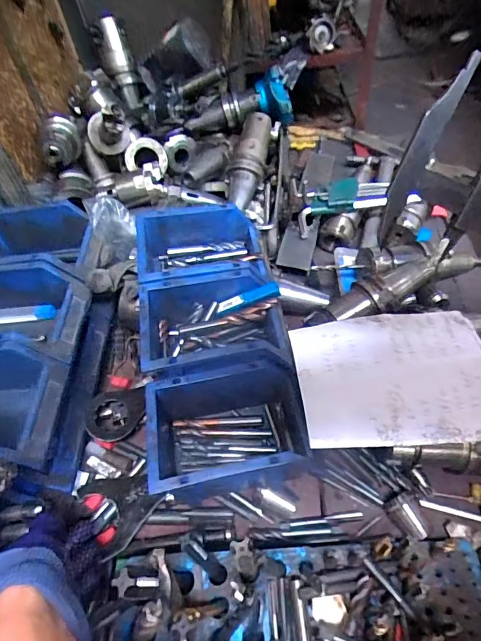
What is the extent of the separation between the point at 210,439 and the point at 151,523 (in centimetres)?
9.6

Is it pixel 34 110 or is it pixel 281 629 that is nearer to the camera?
pixel 281 629

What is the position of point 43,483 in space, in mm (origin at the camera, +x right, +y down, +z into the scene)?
(-185, 153, 410)

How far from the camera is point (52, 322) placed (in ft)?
1.687

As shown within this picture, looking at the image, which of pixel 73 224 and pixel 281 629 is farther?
pixel 73 224

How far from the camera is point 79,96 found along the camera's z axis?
711 mm

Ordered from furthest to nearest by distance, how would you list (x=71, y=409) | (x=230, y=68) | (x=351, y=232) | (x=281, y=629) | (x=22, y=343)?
1. (x=230, y=68)
2. (x=351, y=232)
3. (x=71, y=409)
4. (x=22, y=343)
5. (x=281, y=629)

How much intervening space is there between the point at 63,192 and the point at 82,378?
0.251 meters

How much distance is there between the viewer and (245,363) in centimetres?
42.1

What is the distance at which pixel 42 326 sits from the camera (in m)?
0.514

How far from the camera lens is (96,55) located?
730 millimetres

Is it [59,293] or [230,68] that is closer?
[59,293]

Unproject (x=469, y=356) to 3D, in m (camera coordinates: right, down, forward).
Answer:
(0.233, 0.037, 0.443)

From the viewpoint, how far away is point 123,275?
52.5 cm

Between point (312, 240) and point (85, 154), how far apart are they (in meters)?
0.356

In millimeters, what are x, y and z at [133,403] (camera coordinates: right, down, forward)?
(-118, 91, 481)

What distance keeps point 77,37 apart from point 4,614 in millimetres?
810

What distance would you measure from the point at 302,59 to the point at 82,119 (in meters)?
0.906

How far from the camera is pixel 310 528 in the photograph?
41.2cm

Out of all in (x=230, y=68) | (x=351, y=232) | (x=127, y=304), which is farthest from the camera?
(x=230, y=68)

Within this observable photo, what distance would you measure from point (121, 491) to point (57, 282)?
9.22 inches

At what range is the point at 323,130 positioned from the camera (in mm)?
1583

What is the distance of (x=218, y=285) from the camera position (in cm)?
46.6
